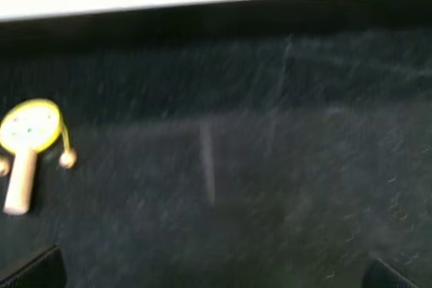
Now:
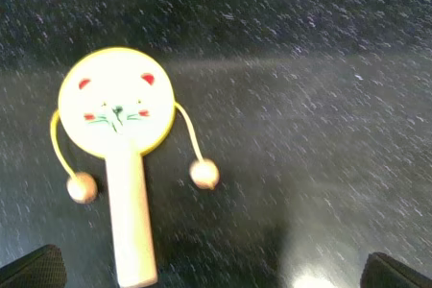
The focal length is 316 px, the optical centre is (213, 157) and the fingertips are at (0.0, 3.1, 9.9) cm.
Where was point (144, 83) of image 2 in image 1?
[47, 118]
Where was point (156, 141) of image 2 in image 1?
[45, 145]
